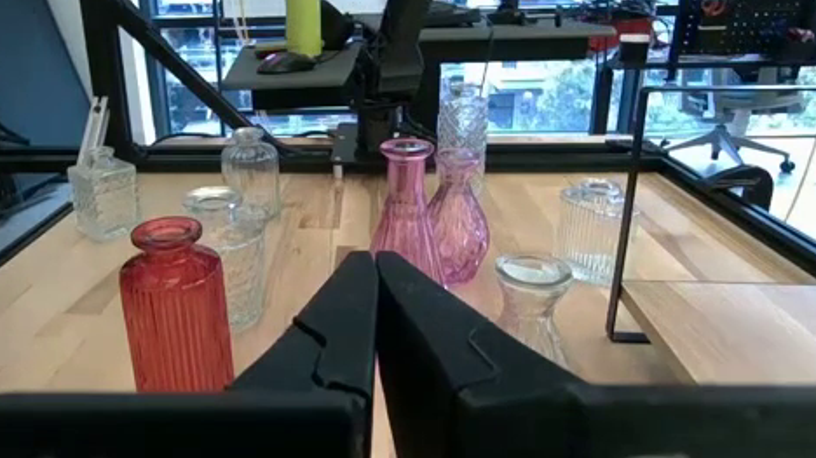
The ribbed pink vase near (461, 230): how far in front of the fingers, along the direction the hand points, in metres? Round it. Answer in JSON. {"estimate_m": 0.33}
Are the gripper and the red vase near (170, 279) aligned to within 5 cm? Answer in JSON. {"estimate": false}
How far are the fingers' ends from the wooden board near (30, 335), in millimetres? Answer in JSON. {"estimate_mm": 409}
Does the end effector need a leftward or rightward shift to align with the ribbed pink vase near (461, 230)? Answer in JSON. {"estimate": "right"}
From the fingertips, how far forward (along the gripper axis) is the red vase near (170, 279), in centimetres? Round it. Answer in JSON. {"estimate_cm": 14}
